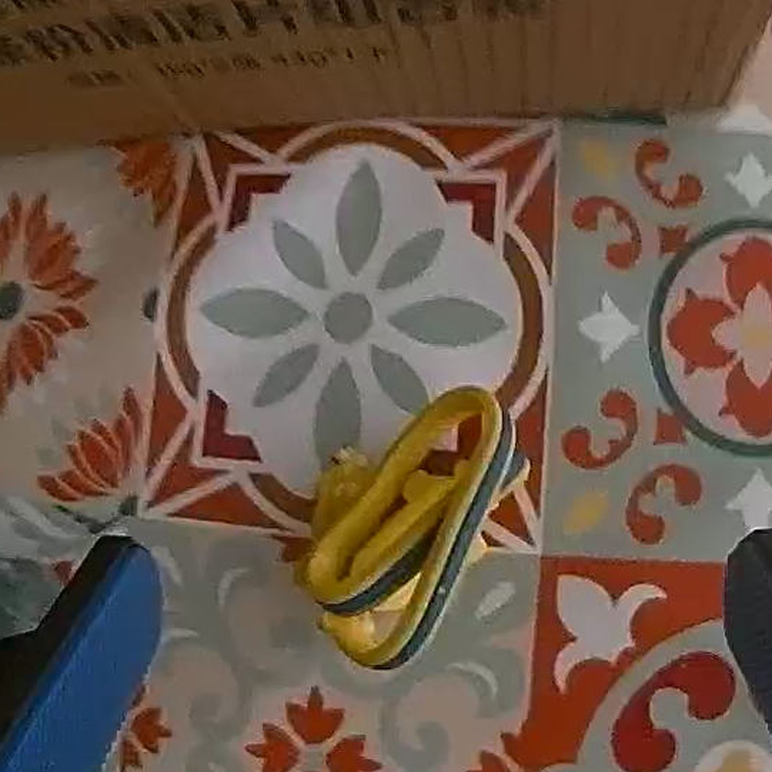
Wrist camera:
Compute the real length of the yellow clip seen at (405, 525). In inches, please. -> 2 inches.
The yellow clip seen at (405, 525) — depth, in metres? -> Its depth is about 0.17 metres.
